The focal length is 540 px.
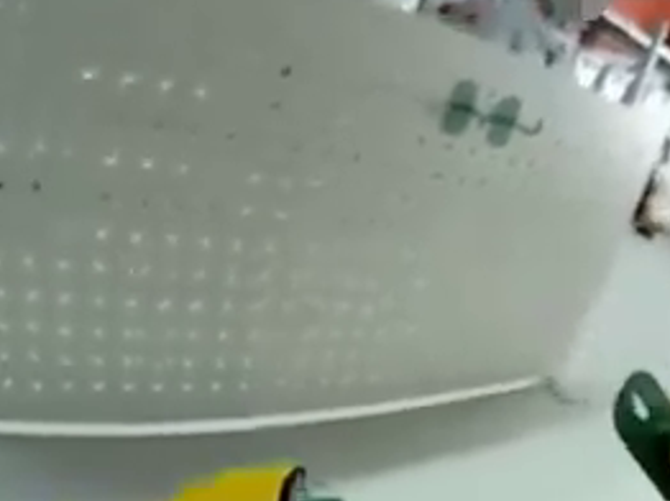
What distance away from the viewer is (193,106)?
1.113 feet

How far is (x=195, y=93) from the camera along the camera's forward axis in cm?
33.6

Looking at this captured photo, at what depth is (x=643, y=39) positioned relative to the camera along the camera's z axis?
3128 mm

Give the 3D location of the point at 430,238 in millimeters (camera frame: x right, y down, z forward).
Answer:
(85, -10, 476)

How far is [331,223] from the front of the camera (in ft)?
1.394

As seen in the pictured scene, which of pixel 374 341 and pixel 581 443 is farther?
pixel 581 443

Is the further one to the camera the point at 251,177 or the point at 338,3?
the point at 251,177

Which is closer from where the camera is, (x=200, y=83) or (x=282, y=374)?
(x=200, y=83)

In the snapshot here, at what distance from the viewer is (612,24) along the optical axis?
3.104 meters

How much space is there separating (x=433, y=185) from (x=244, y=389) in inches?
9.50

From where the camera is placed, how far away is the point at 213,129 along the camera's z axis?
353 mm

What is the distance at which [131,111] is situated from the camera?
324 mm

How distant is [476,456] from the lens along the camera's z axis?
1.665 feet

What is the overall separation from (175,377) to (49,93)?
23.6cm

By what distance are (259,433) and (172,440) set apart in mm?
83

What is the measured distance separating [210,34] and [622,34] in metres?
3.746

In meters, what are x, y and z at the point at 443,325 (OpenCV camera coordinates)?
(0.107, 0.076, 0.536)
